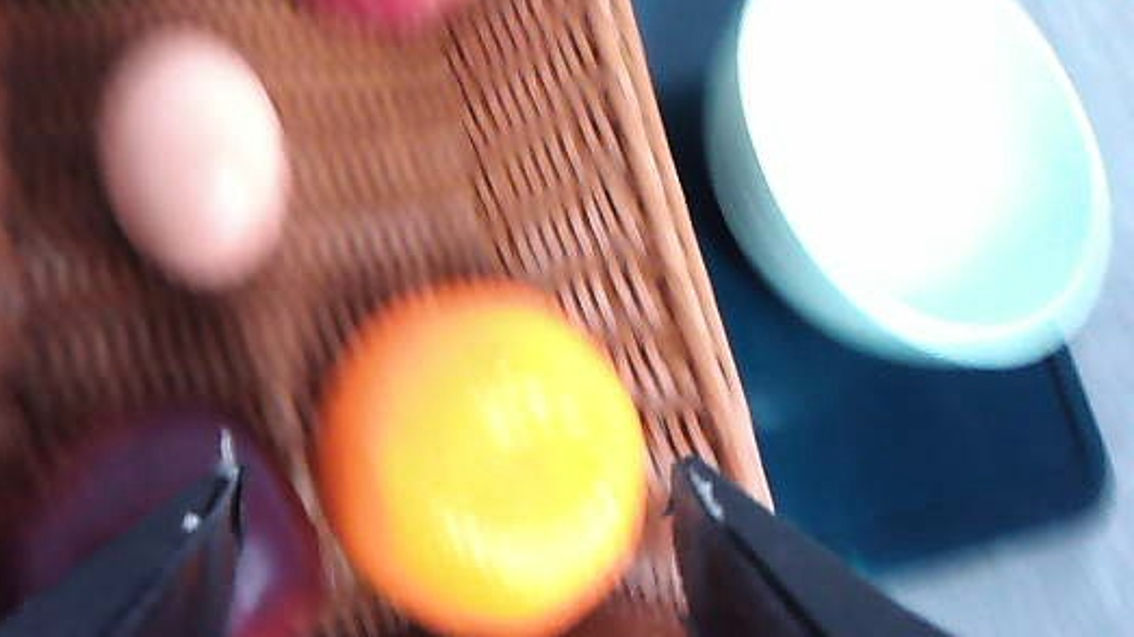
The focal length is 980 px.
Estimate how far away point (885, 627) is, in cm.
8.7
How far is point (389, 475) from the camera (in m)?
0.214
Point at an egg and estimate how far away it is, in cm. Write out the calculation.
Position in the image: (196, 159)
Opposite edges: (107, 192), (282, 127)
Apparent span = √((282 - 107)² + (192 - 127)²) = 187 px
Real span ≈ 4.5 cm
Distance = focal length · real span / apparent span = 980 · 4.5 / 187 = 23.6 cm
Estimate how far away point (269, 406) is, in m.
0.262
